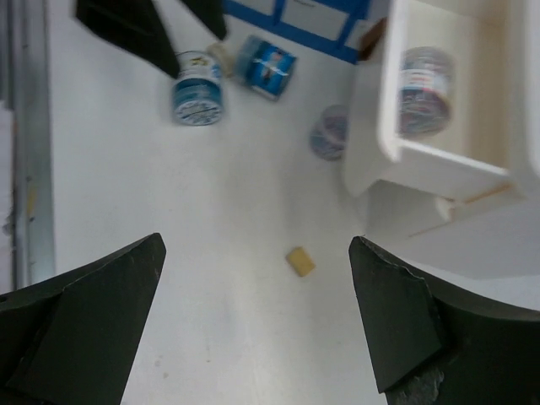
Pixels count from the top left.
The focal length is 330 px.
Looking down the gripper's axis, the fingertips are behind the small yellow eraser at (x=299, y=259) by 13.0cm.
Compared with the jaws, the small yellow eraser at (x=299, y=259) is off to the right.
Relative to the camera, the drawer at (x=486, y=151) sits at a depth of 27.5cm.
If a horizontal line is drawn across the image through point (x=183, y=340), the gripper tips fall above it.
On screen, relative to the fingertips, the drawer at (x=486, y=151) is higher.
